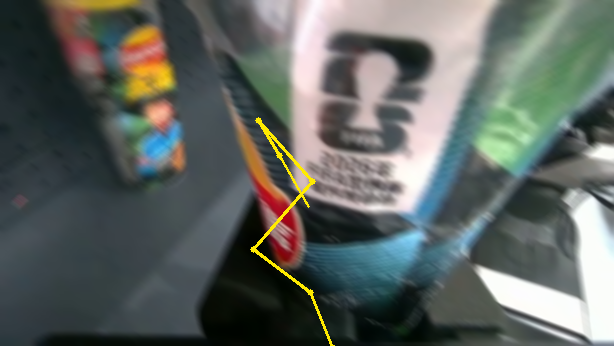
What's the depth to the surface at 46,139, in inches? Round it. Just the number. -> 12
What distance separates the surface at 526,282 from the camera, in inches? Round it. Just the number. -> 16
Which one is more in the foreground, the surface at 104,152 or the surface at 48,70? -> surface at 48,70
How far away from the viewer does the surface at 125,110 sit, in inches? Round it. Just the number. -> 11
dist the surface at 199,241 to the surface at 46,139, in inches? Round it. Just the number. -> 7
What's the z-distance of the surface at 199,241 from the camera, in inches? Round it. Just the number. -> 13
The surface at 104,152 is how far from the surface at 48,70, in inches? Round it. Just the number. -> 4
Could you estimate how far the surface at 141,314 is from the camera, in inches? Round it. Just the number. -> 10
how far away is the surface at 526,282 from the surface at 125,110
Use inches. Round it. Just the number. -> 20
